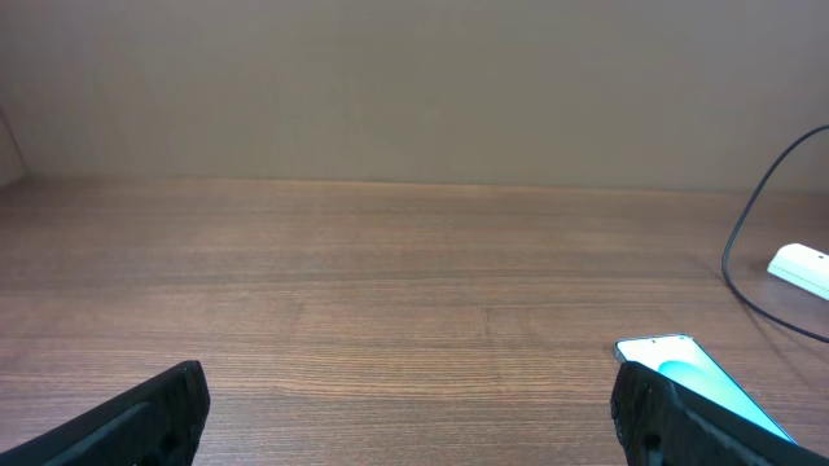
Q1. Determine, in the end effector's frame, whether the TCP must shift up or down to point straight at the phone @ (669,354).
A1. down

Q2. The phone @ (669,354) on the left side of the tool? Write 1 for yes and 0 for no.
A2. 0

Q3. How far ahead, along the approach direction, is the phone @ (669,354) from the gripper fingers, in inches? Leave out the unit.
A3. 7.3

